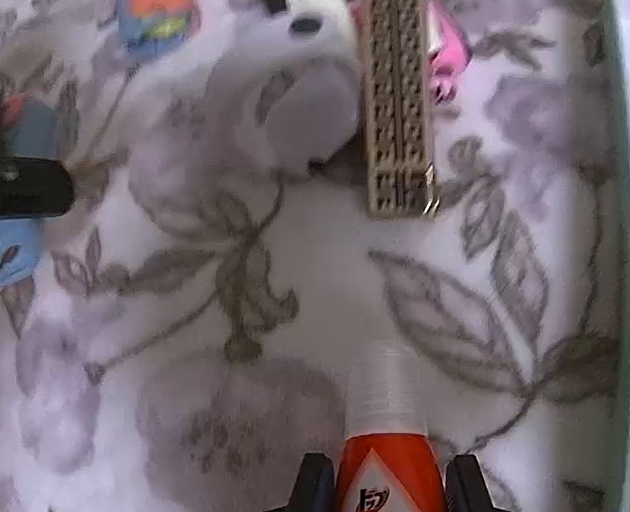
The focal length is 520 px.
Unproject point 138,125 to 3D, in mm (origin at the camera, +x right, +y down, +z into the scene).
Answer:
(-81, -61, 225)

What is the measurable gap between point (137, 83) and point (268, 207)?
0.113 metres

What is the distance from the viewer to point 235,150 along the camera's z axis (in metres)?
0.196

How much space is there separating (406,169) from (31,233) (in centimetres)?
12.0

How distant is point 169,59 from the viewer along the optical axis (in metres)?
0.238

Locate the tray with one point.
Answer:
(626, 243)

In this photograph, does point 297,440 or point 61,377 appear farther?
point 61,377

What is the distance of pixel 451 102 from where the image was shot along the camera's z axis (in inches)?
7.20

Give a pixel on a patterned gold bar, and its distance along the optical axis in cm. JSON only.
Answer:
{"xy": [396, 99], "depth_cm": 15.5}

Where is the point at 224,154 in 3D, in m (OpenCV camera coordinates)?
(-0.036, -0.040, 0.202)

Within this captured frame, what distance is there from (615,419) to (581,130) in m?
0.101

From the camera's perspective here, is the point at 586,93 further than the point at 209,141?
No

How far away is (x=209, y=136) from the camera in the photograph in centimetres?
20.8

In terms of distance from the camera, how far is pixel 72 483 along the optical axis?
166mm

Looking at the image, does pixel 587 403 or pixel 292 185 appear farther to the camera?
pixel 292 185

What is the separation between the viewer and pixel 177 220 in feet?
0.641

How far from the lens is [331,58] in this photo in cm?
15.0

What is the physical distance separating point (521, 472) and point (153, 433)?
11.8 cm

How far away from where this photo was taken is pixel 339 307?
0.163 metres
